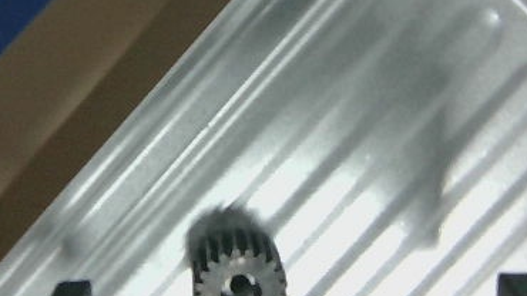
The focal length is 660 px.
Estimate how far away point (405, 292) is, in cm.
16.4
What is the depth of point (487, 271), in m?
0.165
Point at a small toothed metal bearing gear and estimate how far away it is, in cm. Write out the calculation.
Pixel: (237, 271)
Endpoints: (194, 274), (282, 269)
Apparent size = sqrt((282 - 194)**2 + (274 - 269)**2) = 88 px
True size ~ 2.0 cm
Depth = focal length * true size / apparent size = 660 * 2.0 / 88 = 15.0 cm
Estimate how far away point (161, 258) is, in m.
0.158
